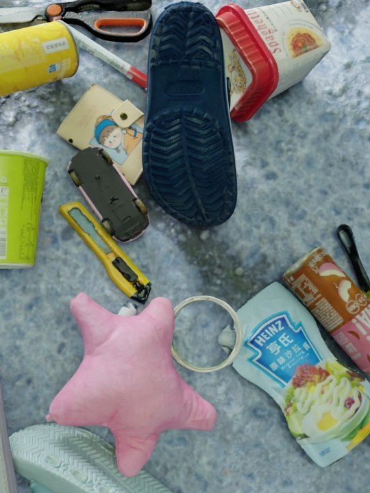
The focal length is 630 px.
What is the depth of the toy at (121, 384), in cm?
66.5
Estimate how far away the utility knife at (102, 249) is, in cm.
74.0
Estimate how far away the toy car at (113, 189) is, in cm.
74.1
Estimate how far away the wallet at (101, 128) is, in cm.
76.9
